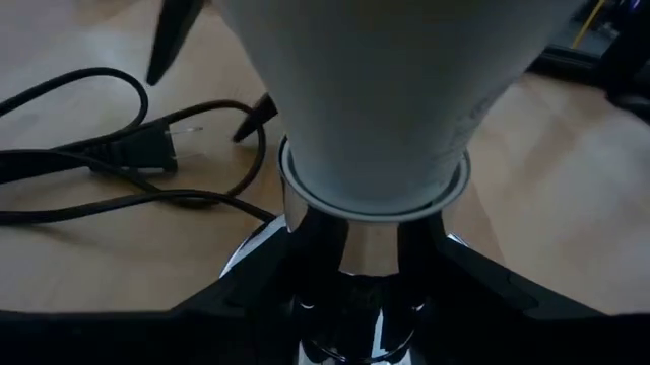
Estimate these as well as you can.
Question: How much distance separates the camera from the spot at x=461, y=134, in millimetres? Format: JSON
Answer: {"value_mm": 62}

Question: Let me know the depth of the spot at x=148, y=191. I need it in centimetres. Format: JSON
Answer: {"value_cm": 15.9}

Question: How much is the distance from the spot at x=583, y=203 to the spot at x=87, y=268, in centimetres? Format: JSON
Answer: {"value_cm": 28.8}

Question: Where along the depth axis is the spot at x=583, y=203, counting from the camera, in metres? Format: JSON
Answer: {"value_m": 0.221}

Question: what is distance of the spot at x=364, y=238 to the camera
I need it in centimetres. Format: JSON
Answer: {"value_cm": 7.2}

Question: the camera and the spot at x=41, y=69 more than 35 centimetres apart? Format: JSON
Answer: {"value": false}

